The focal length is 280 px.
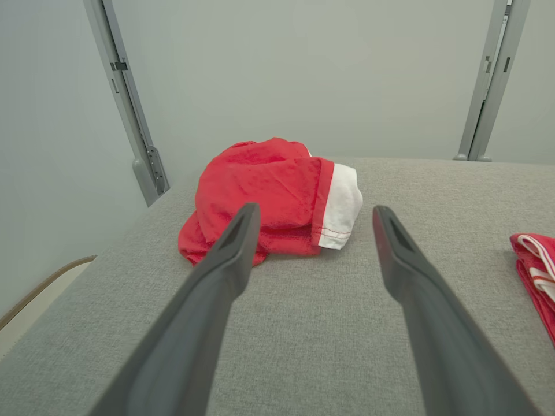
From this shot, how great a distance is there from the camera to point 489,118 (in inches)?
27.37

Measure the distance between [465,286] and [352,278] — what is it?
0.097 meters

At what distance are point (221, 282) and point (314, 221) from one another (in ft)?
0.644

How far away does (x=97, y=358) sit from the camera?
0.227 metres

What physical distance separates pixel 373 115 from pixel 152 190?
0.693 meters

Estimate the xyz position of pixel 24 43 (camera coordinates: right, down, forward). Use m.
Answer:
(-0.471, -0.307, 0.533)

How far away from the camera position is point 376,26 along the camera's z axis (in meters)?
0.649

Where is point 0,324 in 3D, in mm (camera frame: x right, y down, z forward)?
(-482, 203, 517)

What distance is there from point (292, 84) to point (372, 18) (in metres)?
0.255

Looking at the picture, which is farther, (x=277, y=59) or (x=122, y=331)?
(x=277, y=59)

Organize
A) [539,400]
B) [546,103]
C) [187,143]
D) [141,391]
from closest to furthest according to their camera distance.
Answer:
1. [141,391]
2. [539,400]
3. [546,103]
4. [187,143]

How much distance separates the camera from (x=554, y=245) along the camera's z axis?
0.690ft

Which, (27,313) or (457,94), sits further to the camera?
(457,94)

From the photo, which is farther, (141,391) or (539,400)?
(539,400)

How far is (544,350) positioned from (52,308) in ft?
1.388

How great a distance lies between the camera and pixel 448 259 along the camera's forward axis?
256 mm

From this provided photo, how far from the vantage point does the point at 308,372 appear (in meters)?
0.197

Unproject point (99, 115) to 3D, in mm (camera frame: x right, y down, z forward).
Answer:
(-433, -227, 714)

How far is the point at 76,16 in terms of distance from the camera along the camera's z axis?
0.630m

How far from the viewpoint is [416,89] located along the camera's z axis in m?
0.701

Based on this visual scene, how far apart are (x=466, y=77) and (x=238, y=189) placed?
71.2cm

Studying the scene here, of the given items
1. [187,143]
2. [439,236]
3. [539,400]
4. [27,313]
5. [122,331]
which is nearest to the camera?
[539,400]

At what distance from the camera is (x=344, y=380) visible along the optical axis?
190mm
